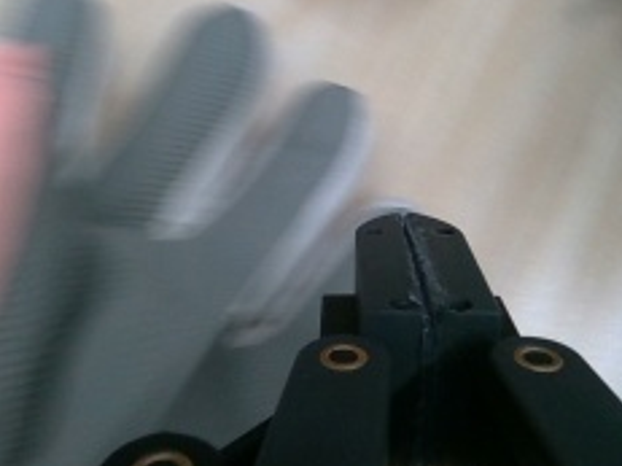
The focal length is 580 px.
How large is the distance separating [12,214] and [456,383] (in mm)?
108

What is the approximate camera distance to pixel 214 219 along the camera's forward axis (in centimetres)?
14.5

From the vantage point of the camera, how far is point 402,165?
163mm

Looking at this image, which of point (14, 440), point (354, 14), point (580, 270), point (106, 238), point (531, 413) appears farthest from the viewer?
point (354, 14)

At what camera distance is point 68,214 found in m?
0.139

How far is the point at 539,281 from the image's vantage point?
15.5 centimetres

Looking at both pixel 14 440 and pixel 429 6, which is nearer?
pixel 14 440

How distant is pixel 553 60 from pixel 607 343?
91 millimetres

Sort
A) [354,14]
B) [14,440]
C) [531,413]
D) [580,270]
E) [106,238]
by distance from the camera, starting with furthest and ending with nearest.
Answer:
[354,14] > [580,270] > [106,238] > [14,440] > [531,413]

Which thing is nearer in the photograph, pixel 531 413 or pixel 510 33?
pixel 531 413

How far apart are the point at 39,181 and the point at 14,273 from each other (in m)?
0.025

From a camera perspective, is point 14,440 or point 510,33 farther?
point 510,33

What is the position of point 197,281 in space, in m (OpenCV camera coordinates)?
(-0.025, 0.011, 0.136)

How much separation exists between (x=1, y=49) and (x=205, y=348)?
0.104 metres

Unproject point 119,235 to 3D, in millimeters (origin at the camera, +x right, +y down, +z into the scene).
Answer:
(-44, 1, 137)

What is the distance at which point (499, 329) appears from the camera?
78 millimetres

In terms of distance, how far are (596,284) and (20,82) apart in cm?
16.6

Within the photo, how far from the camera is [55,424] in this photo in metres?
0.113

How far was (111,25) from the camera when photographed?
0.171 meters

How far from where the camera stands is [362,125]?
16.5 cm

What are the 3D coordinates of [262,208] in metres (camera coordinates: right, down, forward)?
(-0.012, -0.006, 0.148)

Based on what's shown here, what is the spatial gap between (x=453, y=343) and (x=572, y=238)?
0.328 ft

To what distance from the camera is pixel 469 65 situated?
7.03 inches
